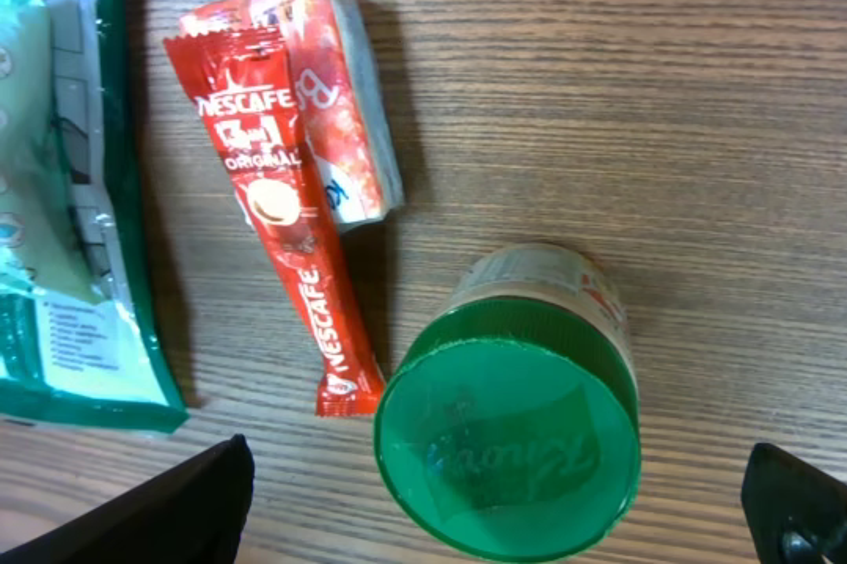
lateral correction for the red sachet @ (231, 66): 7.6 centimeters to the left
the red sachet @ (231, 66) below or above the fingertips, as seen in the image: above
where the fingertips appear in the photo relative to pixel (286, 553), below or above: above
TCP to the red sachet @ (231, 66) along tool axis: 8.4 centimeters
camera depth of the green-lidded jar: 12.1 centimeters
